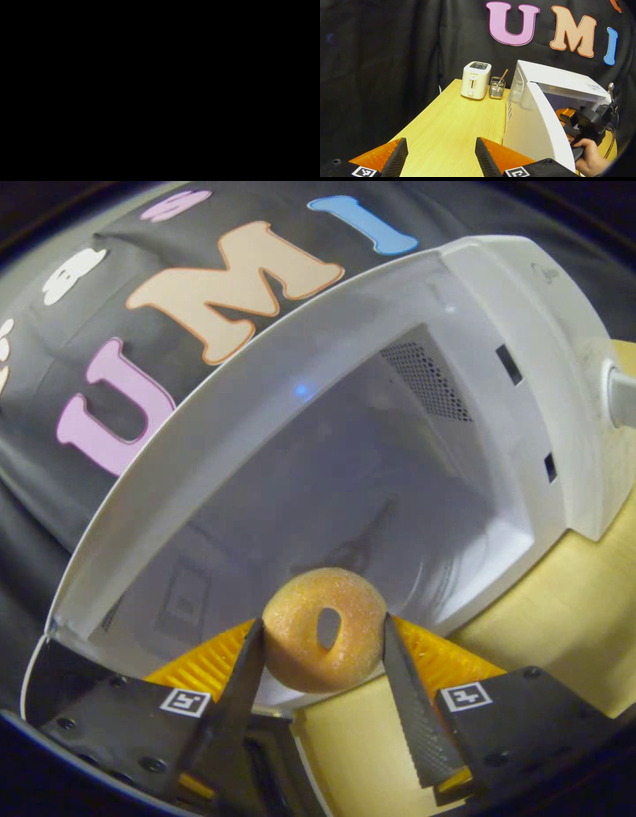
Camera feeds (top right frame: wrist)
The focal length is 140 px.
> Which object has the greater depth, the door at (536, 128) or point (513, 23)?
Point (513, 23) is deeper.
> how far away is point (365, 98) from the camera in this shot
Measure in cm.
About 40.2 centimeters from the camera.
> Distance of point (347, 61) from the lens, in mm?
Roughly 292 millimeters from the viewpoint.
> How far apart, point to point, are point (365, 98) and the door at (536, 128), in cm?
approx 57.7 centimeters
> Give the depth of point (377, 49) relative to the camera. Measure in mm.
408 millimeters or so.
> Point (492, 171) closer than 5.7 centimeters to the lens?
No
